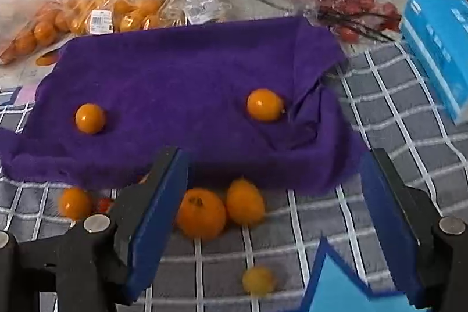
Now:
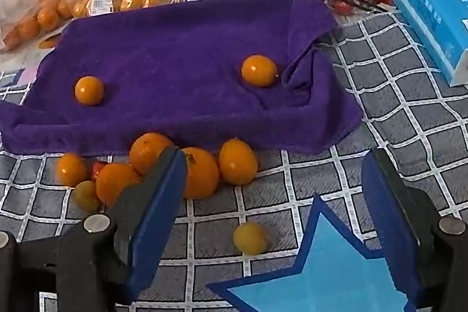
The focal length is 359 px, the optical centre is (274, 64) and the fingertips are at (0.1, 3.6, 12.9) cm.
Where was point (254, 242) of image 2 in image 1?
[262, 283]
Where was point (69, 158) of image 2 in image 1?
[73, 192]
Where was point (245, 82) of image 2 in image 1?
[250, 117]
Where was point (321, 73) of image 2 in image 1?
[328, 114]
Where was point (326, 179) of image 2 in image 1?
[332, 222]
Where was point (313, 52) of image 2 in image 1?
[321, 90]
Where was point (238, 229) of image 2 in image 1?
[246, 272]
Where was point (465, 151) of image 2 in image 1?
out of view
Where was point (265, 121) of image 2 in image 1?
[273, 161]
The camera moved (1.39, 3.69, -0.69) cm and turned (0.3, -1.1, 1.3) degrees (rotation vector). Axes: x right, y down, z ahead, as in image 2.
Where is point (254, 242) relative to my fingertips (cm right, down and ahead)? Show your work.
Match in image 1: (262, 283)
Lens distortion: too large to triangulate
Depth by eye: about 23.4 cm
Right of the camera: about -1.4 cm
Down from the camera: about 12.7 cm
Offset = (right, down, depth) - fingertips = (-1.4, 12.7, 23.4) - (0.1, 3.6, 12.9) = (-1.5, 9.1, 10.5) cm
Between the fingers? no
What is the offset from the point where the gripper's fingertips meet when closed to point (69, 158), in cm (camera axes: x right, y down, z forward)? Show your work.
Match in image 1: (73, 192)
Lens distortion: too large to triangulate
Depth by eye: about 29.0 cm
Right of the camera: about -19.3 cm
Down from the camera: about 8.8 cm
Offset = (right, down, depth) - fingertips = (-19.3, 8.8, 29.0) - (0.1, 3.6, 12.9) = (-19.4, 5.2, 16.1) cm
Between the fingers? no
